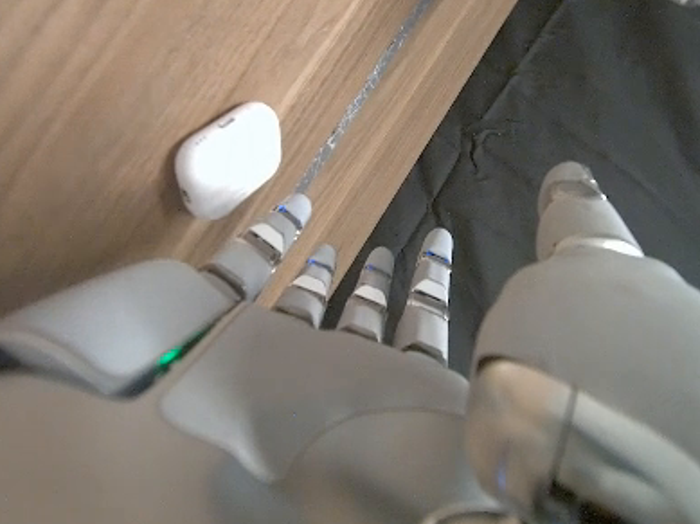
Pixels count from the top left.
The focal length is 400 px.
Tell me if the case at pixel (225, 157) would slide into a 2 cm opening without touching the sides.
No

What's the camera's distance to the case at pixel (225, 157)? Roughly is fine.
0.20 m

